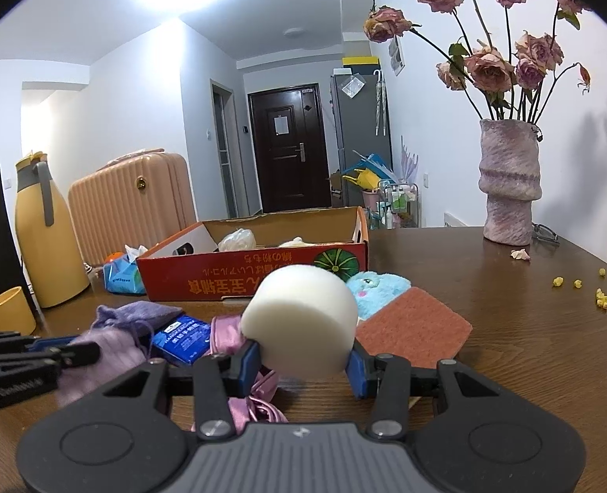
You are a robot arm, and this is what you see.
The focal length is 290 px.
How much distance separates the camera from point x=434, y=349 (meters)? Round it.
Approximately 0.2 m
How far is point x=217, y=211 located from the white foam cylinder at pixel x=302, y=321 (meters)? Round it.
Approximately 3.4 m
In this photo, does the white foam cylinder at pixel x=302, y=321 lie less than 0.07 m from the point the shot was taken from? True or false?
False
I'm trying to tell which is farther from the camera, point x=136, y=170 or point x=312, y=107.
Point x=312, y=107
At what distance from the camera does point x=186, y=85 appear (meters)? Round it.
Approximately 2.5 m
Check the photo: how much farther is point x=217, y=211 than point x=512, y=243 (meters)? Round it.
Approximately 2.9 m
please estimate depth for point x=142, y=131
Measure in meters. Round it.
Approximately 2.5 m
